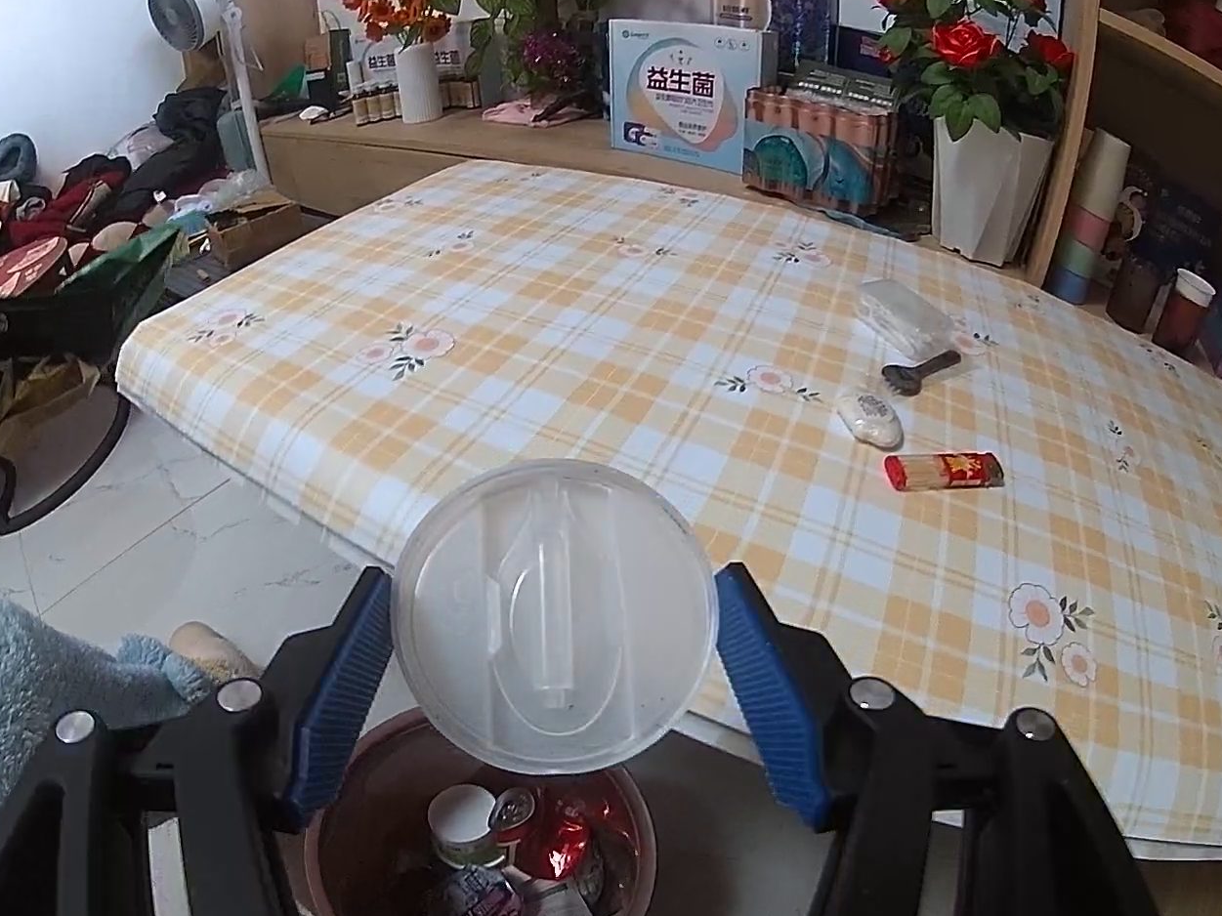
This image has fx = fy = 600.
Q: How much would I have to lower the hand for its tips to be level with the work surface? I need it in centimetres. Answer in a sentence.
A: The drop is 11.6 centimetres.
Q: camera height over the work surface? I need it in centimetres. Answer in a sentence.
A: The camera is at 22.8 centimetres.
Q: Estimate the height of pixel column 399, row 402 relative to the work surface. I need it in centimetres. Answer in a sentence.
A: It's 0.0 centimetres up.
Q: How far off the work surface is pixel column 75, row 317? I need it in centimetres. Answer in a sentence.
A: It's 16.8 centimetres up.
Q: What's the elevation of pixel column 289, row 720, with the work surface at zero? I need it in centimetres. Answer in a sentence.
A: It's 15.2 centimetres up.
